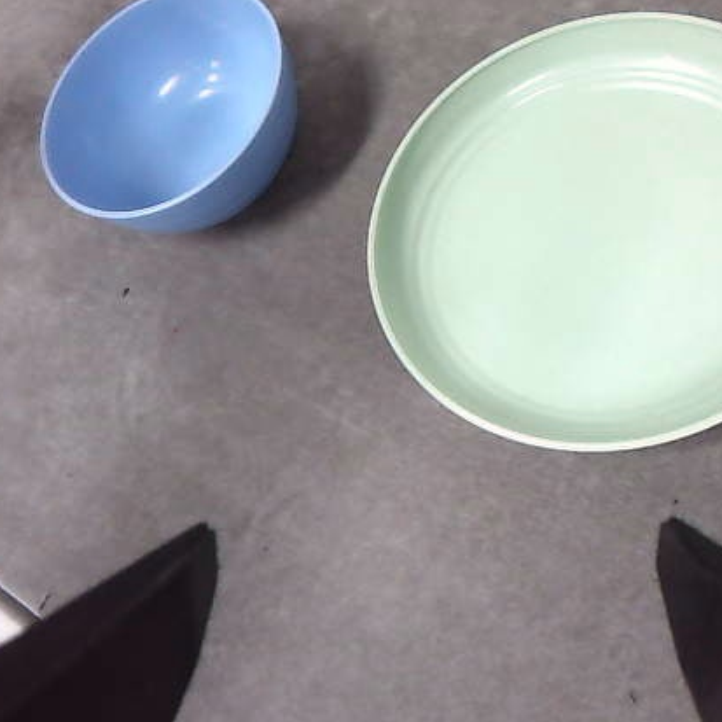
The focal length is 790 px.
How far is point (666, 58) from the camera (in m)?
0.35
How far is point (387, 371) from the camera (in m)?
0.36
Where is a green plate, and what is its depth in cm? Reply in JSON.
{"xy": [619, 228], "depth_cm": 34.2}
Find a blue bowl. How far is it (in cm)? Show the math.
Pixel: (168, 123)
Edges: (48, 107), (296, 107)
Span in pixels = 296 - 48 = 248 px
Actual span ≈ 13.0 cm
Distance from the camera = focal length * actual span / span in pixels = 790 * 13.0 / 248 = 41.4 cm
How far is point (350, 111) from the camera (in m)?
0.42
